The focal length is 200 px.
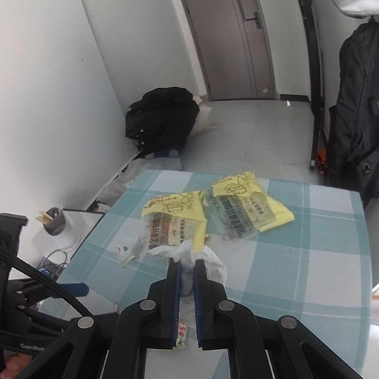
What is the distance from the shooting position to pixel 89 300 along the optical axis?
230mm

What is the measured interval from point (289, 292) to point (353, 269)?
0.093m

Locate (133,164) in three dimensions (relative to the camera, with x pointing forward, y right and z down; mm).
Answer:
(1184, -334, -158)

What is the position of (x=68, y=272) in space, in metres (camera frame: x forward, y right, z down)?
(0.277, -0.208, 0.134)

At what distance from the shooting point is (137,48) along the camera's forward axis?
4.177 feet

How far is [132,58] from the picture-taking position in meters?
1.254

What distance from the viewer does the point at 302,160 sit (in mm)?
1060

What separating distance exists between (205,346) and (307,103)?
2441 millimetres

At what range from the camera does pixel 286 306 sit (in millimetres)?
172

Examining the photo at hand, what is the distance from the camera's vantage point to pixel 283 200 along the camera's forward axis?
0.949 ft

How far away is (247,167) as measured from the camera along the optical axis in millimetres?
1120

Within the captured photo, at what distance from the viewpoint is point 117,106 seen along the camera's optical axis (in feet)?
3.875

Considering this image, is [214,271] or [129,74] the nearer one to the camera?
[214,271]

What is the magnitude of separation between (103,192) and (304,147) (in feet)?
4.130

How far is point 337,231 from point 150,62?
1766 millimetres

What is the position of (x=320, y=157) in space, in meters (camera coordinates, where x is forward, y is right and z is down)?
(0.912, 0.701, -0.192)

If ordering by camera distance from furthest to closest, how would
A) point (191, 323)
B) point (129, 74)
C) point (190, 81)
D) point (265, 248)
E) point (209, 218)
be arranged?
point (190, 81), point (129, 74), point (209, 218), point (265, 248), point (191, 323)

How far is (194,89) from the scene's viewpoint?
7.310 ft

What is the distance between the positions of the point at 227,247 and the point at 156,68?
68.66 inches

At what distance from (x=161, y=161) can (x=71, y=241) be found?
2.139 ft

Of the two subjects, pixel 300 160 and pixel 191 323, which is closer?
pixel 191 323

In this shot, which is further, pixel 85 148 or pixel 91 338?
pixel 85 148

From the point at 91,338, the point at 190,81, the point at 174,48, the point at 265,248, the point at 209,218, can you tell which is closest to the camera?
the point at 91,338
